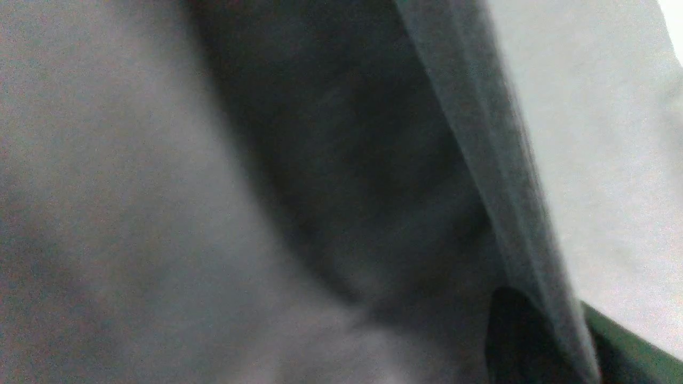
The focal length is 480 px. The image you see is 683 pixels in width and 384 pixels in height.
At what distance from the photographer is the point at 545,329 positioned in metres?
0.091

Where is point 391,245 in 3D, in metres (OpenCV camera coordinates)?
(0.011, 0.012, 0.130)

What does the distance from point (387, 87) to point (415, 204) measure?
0.032 m

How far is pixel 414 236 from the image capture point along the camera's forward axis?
0.131 meters

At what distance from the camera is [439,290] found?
0.131 m

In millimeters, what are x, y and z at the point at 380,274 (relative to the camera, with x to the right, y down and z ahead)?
(8, 20, 130)

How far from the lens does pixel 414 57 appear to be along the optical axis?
127 mm

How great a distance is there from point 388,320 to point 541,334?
48 millimetres

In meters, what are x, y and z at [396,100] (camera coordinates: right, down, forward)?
(0.012, -0.026, 0.127)

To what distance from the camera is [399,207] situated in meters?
0.130

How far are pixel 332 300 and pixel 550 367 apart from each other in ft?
0.198

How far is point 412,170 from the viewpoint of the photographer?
0.427ft

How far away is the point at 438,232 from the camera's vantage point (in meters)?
0.132

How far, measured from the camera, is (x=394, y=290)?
13.0 centimetres

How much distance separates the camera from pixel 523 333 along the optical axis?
91 millimetres
